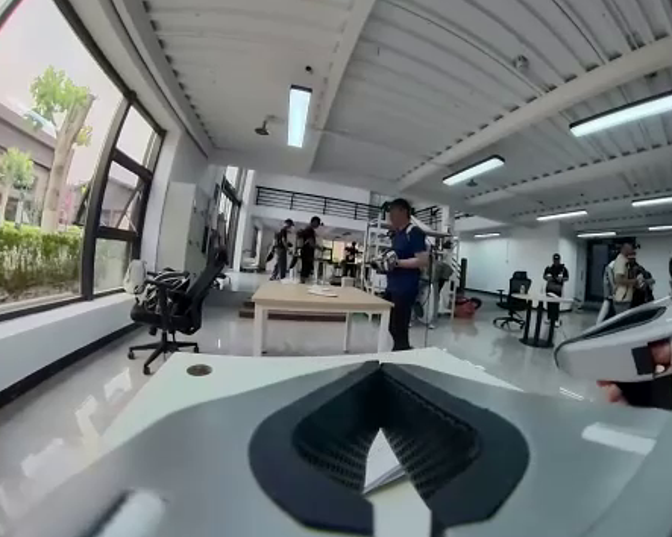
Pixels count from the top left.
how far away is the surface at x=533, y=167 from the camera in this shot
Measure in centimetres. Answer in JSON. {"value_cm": 275.5}
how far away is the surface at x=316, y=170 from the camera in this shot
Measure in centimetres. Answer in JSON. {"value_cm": 437.1}
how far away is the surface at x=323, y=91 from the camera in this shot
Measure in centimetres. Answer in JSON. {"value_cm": 214.6}
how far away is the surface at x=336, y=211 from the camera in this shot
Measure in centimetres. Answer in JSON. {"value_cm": 545.0}
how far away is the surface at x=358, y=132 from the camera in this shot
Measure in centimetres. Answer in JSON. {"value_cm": 293.6}
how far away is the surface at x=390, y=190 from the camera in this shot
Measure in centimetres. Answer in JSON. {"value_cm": 468.7}
